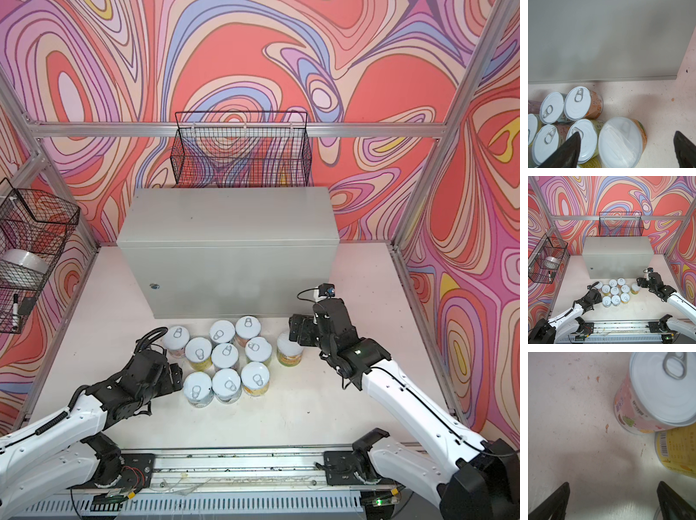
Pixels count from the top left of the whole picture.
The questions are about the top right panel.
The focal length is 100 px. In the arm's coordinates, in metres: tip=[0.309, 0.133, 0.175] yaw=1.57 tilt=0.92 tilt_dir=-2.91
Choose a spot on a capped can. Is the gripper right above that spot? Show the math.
Capped can: at (621, 142)
Where the gripper would land: (639, 132)
Gap right in the image ≈ -0.030 m
Gap up in the image ≈ -0.014 m
Image right, in the arm's axes = (cos(yaw), sin(yaw)) = (cos(1.57), sin(1.57)) = (0.001, 1.000)
Image up, in the arm's axes = (-sin(yaw), cos(yaw)) = (-1.000, 0.001)
Move = gap right × image right + gap up × image up = -0.030 × (0.001, 1.000) + (-0.014) × (-1.000, 0.001) = (0.014, -0.030) m
Goal = tip + move = (0.309, 0.133) + (0.014, -0.030) = (0.323, 0.103) m
Distance to move = √(0.014² + (-0.030)²) = 0.033 m
Lined up (within 0.02 m)? 0.033 ≥ 0.02, so no
